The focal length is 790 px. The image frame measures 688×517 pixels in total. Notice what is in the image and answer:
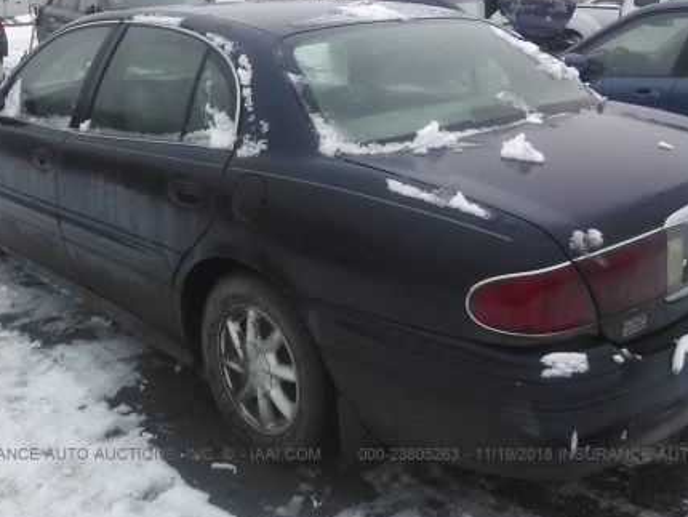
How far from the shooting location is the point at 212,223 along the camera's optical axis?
9.36 ft

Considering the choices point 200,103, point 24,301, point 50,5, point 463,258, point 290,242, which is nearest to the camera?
point 463,258

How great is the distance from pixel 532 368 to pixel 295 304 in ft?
2.77

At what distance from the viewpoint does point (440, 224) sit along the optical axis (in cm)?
220

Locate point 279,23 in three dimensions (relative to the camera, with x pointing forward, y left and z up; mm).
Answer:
(3125, 256, 930)

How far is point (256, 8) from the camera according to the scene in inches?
135

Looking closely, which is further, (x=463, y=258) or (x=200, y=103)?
(x=200, y=103)

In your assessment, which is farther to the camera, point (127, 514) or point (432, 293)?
point (127, 514)

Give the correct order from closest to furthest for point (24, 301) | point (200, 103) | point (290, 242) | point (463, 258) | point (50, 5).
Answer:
point (463, 258) → point (290, 242) → point (200, 103) → point (24, 301) → point (50, 5)

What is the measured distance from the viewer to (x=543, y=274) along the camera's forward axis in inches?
81.6

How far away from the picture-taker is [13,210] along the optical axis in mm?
4199

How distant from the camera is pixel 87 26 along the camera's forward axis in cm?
391

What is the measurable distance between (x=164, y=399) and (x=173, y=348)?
11.3 inches

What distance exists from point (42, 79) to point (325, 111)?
6.84 feet

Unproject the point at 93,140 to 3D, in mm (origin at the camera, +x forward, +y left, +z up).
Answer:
(3515, 1112, 526)

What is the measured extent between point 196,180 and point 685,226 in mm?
1681

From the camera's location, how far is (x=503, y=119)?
9.89 ft

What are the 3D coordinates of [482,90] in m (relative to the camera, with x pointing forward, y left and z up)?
(3.17, -0.56, 0.68)

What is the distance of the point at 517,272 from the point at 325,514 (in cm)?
115

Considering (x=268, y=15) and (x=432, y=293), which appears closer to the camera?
(x=432, y=293)

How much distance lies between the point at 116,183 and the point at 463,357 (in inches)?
71.6

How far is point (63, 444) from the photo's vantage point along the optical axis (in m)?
3.07

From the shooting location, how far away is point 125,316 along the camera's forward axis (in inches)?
140
